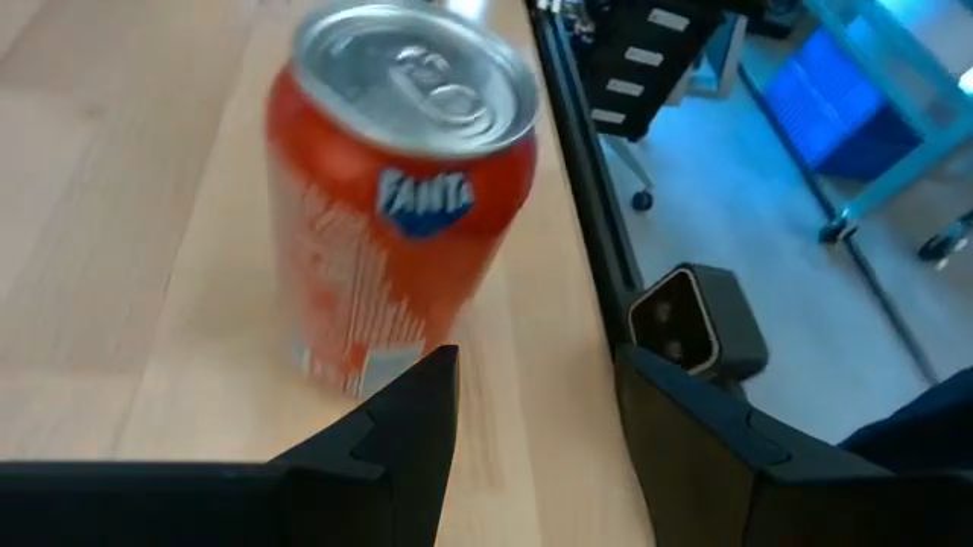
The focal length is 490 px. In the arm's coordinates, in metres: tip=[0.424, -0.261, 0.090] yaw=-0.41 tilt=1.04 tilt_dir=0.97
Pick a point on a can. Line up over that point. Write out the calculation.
Can: pixel (403, 99)
Spot straight below the gripper: (441, 479)
Gap right in the picture ≈ -0.040 m
Gap up in the picture ≈ 0.038 m
Picture right, in the arm's axes = (cos(yaw), sin(yaw)) = (cos(-0.41), sin(-0.41)) = (0.917, -0.399)
Picture up, in the arm's axes = (-sin(yaw), cos(yaw)) = (0.399, 0.917)
Move = gap right × picture right + gap up × picture up = -0.040 × (0.917, -0.399) + 0.038 × (0.399, 0.917) = (-0.022, 0.051) m
Goal = tip + move = (0.424, -0.261) + (-0.022, 0.051) = (0.402, -0.210) m
Length of the move = √((-0.022)² + 0.051²) = 0.056 m
Lined up already (within 0.02 m)? 0.056 ≥ 0.02, so no
